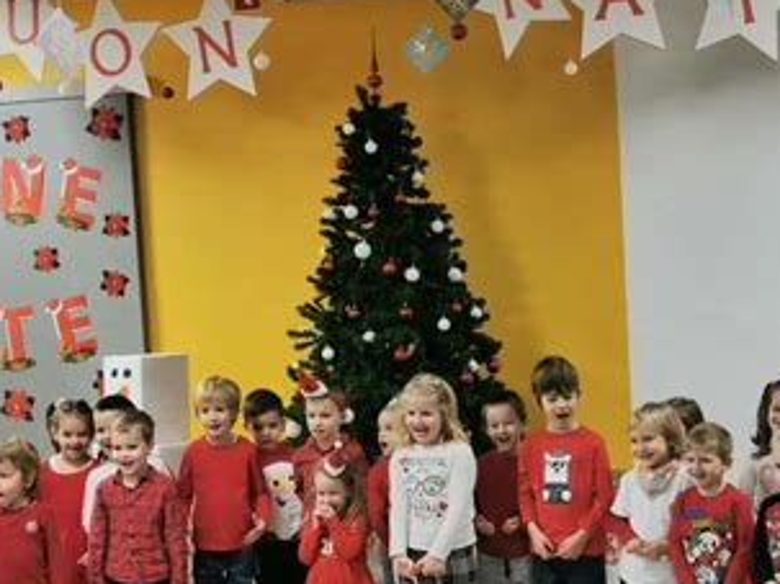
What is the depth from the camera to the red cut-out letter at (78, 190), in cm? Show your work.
Edges: (82, 163), (74, 228)
Actual span across the line of sight ~ 35.8 cm
Span in the image = sqrt((82 - 74)**2 + (228 - 163)**2) = 65 px
Focal length ~ 1430 px
Depth = focal length * actual span / span in the image = 1430 * 35.8 / 65 = 787.6 cm
